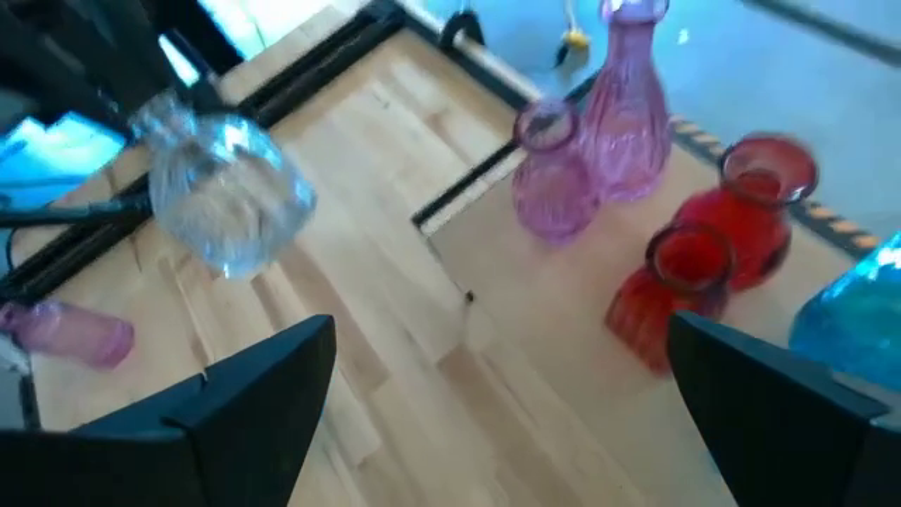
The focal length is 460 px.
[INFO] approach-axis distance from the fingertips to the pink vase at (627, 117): 8.0 inches
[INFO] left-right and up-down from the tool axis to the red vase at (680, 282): right 3.5 inches and down 1.1 inches
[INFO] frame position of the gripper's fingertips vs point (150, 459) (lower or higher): higher
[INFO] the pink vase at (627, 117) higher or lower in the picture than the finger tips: higher
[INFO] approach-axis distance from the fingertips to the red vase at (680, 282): 3.6 inches
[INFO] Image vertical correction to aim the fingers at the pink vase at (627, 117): up
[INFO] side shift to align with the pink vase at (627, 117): right 3.7 inches
